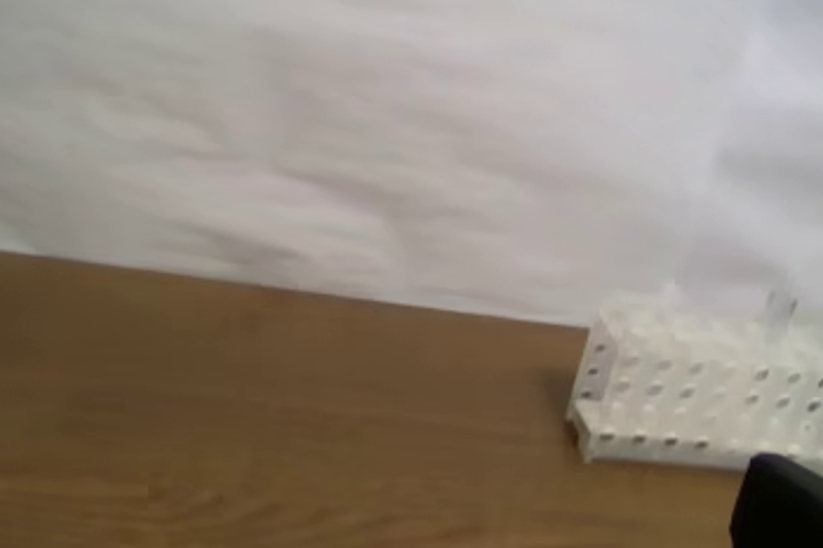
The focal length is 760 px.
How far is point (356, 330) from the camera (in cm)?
62.4
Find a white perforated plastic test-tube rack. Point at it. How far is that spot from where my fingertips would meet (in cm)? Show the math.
Where the fingertips would meet: pixel (361, 501), depth ≈ 9.7 cm
White perforated plastic test-tube rack: pixel (706, 391), depth ≈ 49.5 cm
Ahead = object depth − fingertip depth = 49.5 − 9.7 = 39.8 cm
Right of the fingertips ≈ 22.6 cm
Down from the fingertips ≈ 7.6 cm
Distance = √(ahead² + right² + down²) = √(39.8² + 22.6² + 7.6²) = 46.4 cm
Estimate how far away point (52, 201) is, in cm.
64.6
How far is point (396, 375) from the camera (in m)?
0.568
